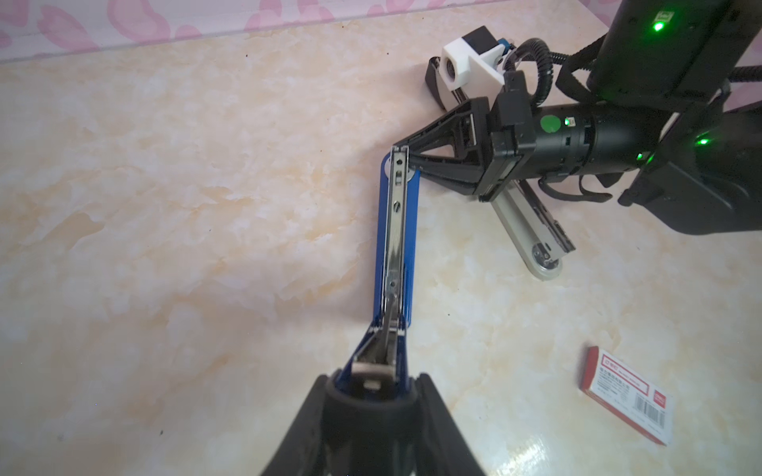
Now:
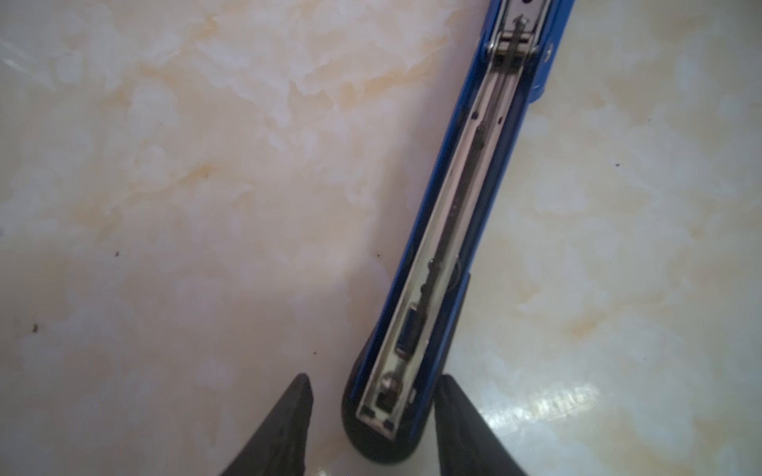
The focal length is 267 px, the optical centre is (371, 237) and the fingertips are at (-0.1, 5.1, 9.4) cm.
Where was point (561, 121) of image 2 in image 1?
[420, 295]
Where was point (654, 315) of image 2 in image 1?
[479, 392]
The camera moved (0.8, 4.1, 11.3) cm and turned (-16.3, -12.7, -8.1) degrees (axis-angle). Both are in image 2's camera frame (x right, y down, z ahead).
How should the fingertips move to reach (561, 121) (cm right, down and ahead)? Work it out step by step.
In image 1: (420, 295)
Lens distortion: small, but non-square pixels can throw off triangulation
Depth by eye ≈ 12.3 cm
Right of the camera ≈ 8.8 cm
Down from the camera ≈ -5.0 cm
From the fingertips = (right, down, depth) - fingertips = (8.8, -5.0, 12.3) - (-0.1, 5.1, 9.4) = (8.9, -10.1, 2.9) cm
Would closing now pinch that exact spot? no
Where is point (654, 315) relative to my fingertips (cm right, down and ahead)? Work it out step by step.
In image 1: (479, 392)
Lens distortion: small
With the camera's turn undone = (479, 392) rotated by (16.3, 12.7, 8.1) degrees = (518, 330)
Disparity in x = 518 - 654 = -136 px
Pixels from centre = 518 - 371 = 147 px
Depth = (focal length · move right - pixels from centre · move ahead) / disparity = (267 · 0.8 - 147 · 11.3) / (-136) = (213.6 - 1661.1) / (-136) = -1447.5 / (-136) = 10.6 cm
Right of the camera ≈ 11.3 cm
Down from the camera ≈ 2.9 cm
From the fingertips = (right, down, depth) - fingertips = (11.3, 2.9, 10.6) - (-0.1, 5.1, 9.4) = (11.4, -2.2, 1.2) cm
Would closing now pinch that exact spot? no
